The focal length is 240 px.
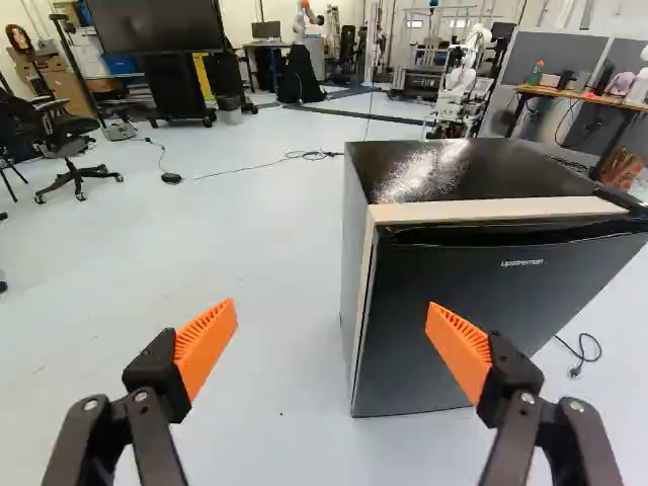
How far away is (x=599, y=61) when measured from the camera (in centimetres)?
202.7

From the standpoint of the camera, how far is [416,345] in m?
0.533

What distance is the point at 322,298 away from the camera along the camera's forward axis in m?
1.223

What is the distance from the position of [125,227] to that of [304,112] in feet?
12.542

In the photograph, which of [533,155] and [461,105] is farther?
[461,105]

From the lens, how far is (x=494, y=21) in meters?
5.270

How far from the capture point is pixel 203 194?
204.5 centimetres

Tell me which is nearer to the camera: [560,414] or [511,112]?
[560,414]

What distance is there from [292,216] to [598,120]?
10.109 feet

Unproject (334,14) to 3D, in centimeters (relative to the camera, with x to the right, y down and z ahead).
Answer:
(2.6, -606.4, 604.5)

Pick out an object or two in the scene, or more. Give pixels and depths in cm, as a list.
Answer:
- fridge door (457,268): 37.9 cm

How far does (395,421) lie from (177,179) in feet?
8.100

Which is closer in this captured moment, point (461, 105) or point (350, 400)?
point (350, 400)

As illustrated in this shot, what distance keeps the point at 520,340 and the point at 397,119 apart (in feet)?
14.081

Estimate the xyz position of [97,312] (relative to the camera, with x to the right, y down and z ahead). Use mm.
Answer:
(-1132, 287, 1139)

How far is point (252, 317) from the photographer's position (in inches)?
44.59

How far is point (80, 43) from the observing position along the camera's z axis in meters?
3.072

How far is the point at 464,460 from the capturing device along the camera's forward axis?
744 mm
